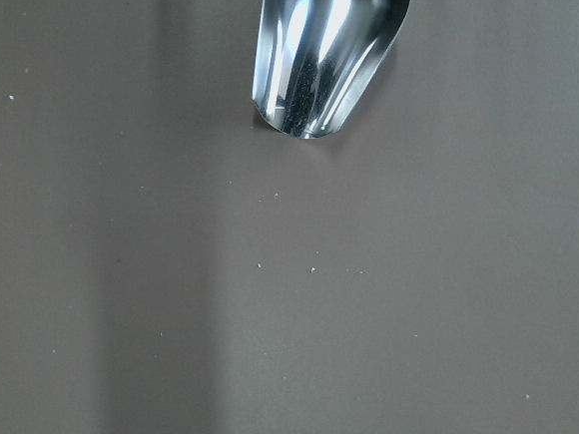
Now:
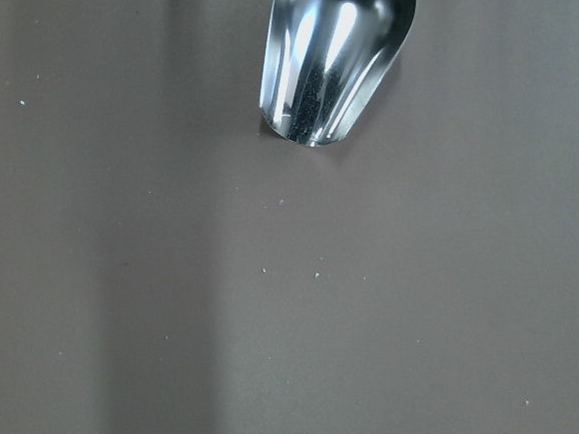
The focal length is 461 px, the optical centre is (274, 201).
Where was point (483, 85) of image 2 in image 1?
[481, 74]
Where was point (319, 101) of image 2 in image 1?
[314, 92]
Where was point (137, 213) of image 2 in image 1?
[129, 208]
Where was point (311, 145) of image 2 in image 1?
[306, 137]
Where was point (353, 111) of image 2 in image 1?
[348, 102]
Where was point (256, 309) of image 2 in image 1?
[251, 305]
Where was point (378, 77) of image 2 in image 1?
[373, 67]
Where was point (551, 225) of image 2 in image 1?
[551, 217]
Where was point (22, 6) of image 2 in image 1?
out of view
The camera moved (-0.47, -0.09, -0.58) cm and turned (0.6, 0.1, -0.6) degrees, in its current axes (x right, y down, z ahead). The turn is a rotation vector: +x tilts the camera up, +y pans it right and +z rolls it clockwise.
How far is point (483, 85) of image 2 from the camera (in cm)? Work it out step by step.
Match in image 1: (481, 74)
Lens distortion: small
With the camera's turn undone = (481, 74) rotated by (-0.6, -0.1, 0.6) degrees = (481, 81)
Shift in y = 81 − 85 = -4 px, too small to triangulate
Depth ≈ 35.1 cm
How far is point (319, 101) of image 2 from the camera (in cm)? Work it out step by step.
Match in image 1: (314, 92)
Lens distortion: small
With the camera's turn undone = (314, 92) rotated by (-0.6, -0.1, 0.6) degrees = (314, 98)
Shift in x = 314 − 319 = -5 px, too small to triangulate
Depth ≈ 33.4 cm
